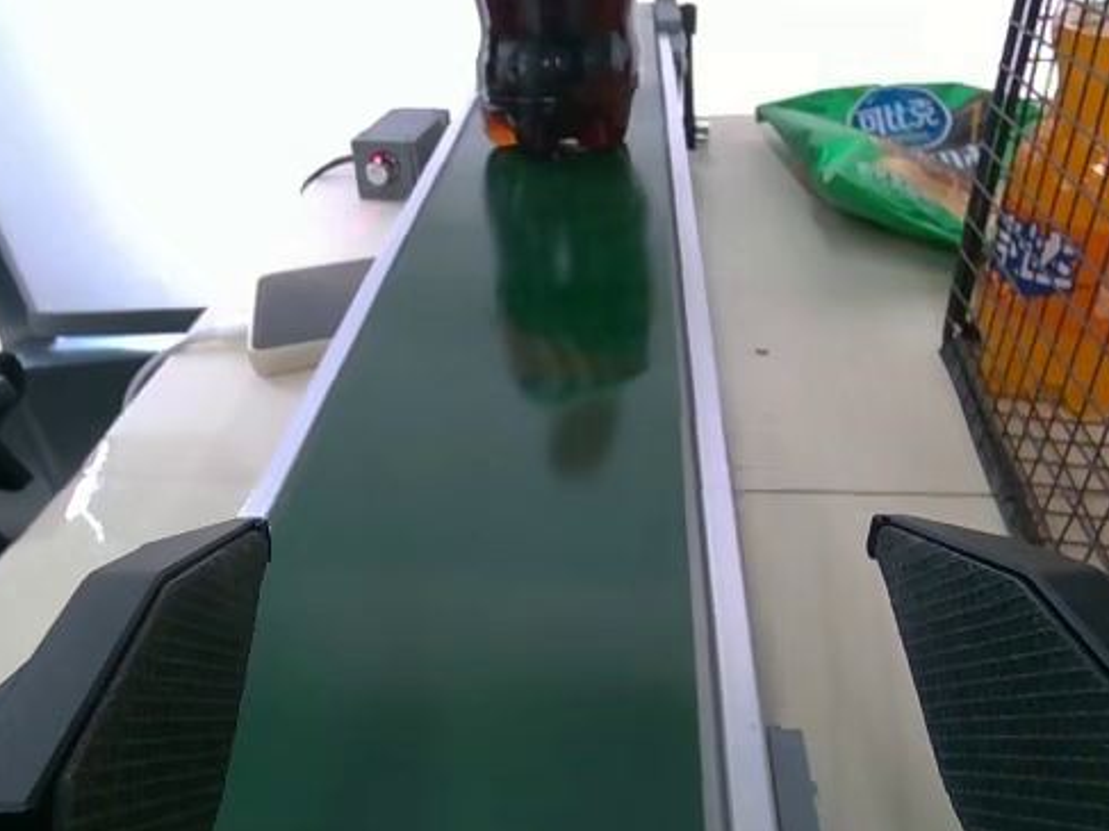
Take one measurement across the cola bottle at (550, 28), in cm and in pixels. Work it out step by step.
True size: about 5.7 cm
Endpoints: (481, 28), (631, 28)
Size in pixels = 631 - 481 = 150 px
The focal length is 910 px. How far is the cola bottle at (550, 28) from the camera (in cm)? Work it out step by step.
Distance = focal length * true size / size in pixels = 910 * 5.7 / 150 = 34.6 cm
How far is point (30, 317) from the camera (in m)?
0.984
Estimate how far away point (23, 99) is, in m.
0.865
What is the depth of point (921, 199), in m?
0.381
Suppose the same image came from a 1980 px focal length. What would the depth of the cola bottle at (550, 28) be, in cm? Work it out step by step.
Distance = focal length * true size / size in pixels = 1980 * 5.7 / 150 = 75.2 cm
